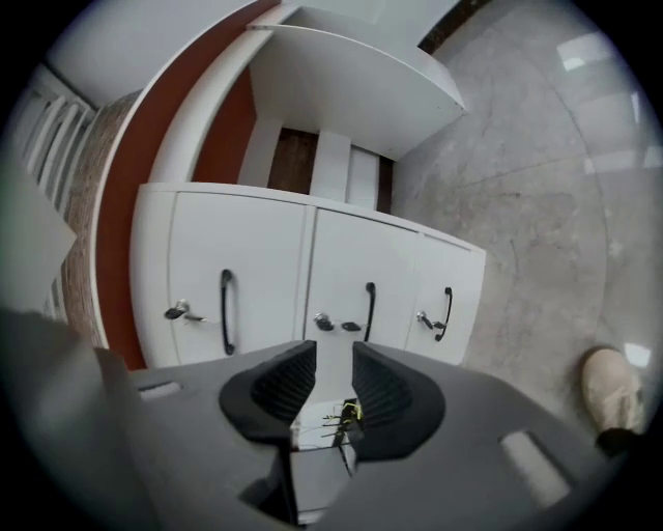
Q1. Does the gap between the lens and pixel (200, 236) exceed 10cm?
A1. Yes.

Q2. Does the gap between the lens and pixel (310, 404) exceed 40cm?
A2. No.

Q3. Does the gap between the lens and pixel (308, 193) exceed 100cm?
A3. No.

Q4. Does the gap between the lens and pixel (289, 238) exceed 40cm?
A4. No.

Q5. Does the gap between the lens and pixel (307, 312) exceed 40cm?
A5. No.

